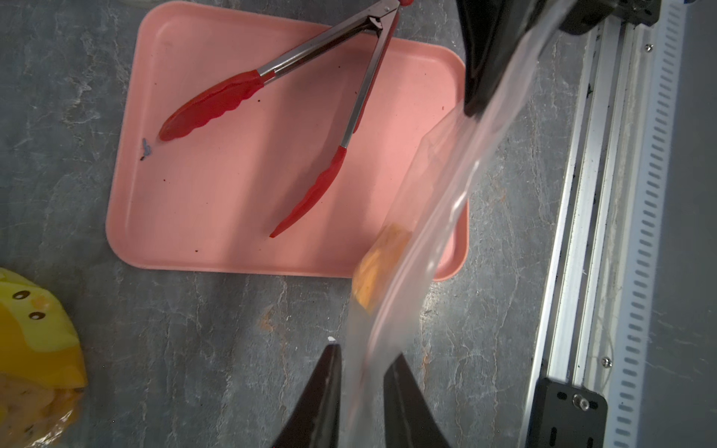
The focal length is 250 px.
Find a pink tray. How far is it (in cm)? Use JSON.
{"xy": [200, 201], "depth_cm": 21.7}
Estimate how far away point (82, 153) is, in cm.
21.2
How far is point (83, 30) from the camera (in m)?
0.22
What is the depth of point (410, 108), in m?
0.26
